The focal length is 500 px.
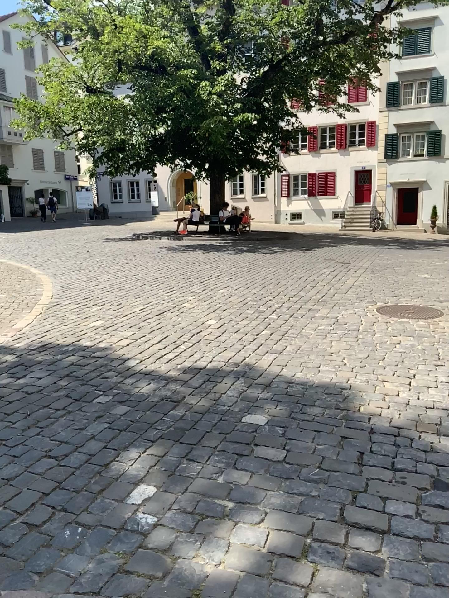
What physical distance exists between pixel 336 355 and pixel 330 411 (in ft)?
3.86

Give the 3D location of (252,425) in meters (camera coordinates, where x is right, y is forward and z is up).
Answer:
(0.18, 3.28, -0.84)

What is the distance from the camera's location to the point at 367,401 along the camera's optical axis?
11.8 feet

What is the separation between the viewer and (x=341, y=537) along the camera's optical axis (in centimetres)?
219

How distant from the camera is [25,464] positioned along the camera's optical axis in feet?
9.30

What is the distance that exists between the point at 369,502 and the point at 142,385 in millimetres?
2104

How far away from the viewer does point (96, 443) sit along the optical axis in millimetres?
3057

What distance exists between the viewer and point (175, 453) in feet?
9.62

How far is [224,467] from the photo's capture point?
2.77 m

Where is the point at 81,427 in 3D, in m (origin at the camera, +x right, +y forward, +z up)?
(-0.94, 3.27, -0.86)

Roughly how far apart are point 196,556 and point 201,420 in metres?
1.31

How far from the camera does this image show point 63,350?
4.90m

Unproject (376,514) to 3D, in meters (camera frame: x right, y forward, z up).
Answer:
(0.71, 2.34, -1.02)

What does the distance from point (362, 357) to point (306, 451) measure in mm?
1781

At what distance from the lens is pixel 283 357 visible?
4566 mm

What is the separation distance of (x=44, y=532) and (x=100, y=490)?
1.19ft

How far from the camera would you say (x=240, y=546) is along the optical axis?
7.01ft
